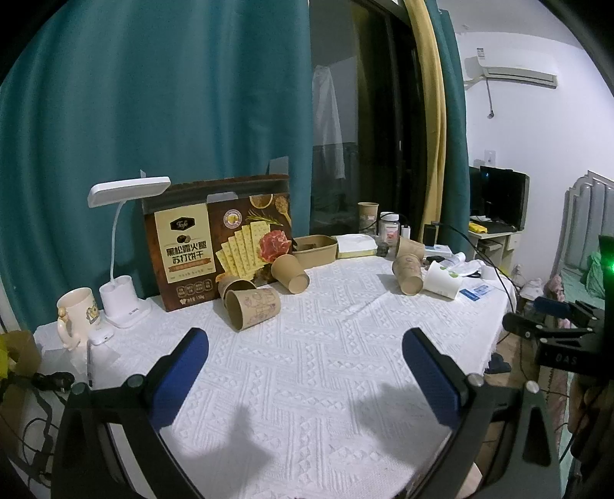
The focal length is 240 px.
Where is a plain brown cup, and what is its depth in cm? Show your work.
Pixel: (291, 273)
Edge pixels: (276, 259), (306, 288)
Apparent span = √((306 − 276)² + (288 − 259)²) = 42 px
Real span ≈ 9.9 cm
Distance from the camera = focal length × real span / apparent span = 240 × 9.9 / 42 = 56.6 cm
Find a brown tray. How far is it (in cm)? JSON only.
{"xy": [316, 250], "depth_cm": 64.9}
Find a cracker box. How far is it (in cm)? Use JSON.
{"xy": [219, 242], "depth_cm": 47.7}
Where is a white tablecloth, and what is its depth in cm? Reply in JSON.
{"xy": [307, 365], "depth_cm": 32.7}
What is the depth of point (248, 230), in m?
0.508
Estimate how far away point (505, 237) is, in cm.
121.9
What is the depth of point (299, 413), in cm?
24.6
